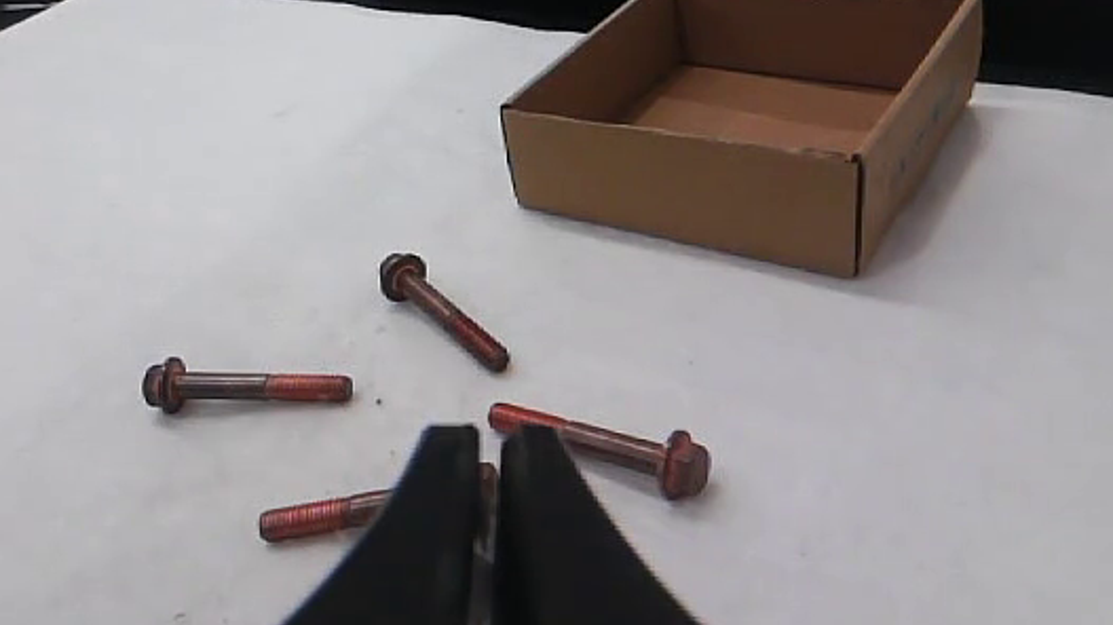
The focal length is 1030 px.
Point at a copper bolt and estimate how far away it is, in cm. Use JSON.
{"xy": [165, 387], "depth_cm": 36.5}
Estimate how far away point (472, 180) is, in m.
0.478
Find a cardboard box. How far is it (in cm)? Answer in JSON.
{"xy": [748, 119], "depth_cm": 47.9}
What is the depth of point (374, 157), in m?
0.513
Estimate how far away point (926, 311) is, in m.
0.353
